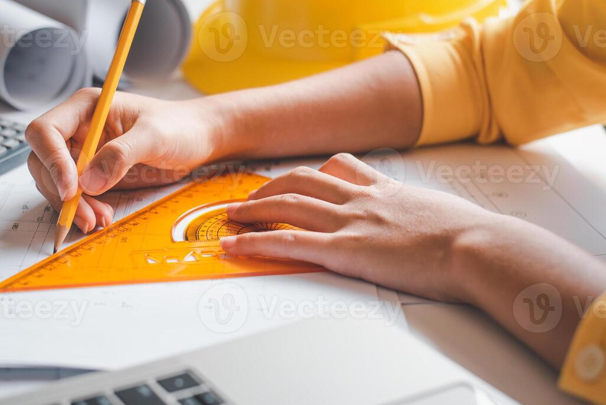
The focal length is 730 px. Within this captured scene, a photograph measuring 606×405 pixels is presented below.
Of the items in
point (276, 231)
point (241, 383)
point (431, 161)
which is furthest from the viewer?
point (431, 161)

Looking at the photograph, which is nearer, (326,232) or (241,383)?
(241,383)

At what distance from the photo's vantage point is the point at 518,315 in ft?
1.62

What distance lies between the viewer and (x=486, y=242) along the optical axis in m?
0.52

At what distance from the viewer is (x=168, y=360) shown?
15.7 inches

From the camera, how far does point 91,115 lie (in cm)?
63

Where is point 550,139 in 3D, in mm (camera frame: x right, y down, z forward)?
(272, -69, 819)

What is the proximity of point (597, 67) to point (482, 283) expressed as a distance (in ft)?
1.12

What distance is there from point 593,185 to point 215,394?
49 centimetres

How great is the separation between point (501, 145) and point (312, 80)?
22 centimetres

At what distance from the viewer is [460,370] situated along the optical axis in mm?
423

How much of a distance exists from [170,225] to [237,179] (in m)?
0.11

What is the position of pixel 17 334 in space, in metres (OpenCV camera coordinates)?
(-0.18, 0.09, 0.46)

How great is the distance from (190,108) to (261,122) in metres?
0.07

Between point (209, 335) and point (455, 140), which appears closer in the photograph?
point (209, 335)

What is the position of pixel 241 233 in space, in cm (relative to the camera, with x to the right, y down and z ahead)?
(-5, 3, 60)

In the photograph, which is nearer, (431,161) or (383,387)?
(383,387)

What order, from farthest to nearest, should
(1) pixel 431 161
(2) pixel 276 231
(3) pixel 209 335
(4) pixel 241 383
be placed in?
(1) pixel 431 161, (2) pixel 276 231, (3) pixel 209 335, (4) pixel 241 383

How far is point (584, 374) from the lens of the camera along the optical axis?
0.44 meters

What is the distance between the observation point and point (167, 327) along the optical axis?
48cm

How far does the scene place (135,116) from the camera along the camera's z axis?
2.14 ft

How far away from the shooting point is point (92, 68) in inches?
32.9

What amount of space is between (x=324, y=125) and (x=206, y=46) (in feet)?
0.86
